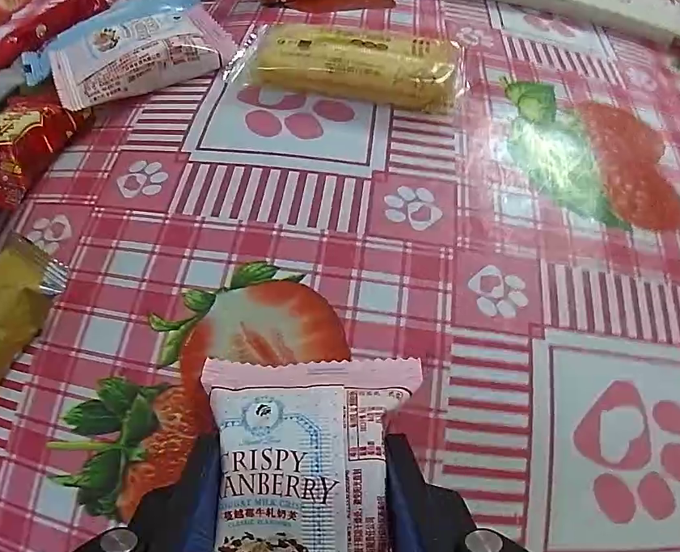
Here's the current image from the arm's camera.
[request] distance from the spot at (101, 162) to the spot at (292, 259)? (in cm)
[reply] 8.9 cm
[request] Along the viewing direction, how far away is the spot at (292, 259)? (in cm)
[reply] 15.4 cm
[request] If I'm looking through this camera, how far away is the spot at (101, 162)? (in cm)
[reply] 17.5 cm
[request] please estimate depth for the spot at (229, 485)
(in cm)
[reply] 10.2 cm
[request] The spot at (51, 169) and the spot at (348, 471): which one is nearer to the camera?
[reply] The spot at (348, 471)
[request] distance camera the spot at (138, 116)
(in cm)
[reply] 18.8 cm
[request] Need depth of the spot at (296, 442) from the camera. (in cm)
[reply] 10.8 cm
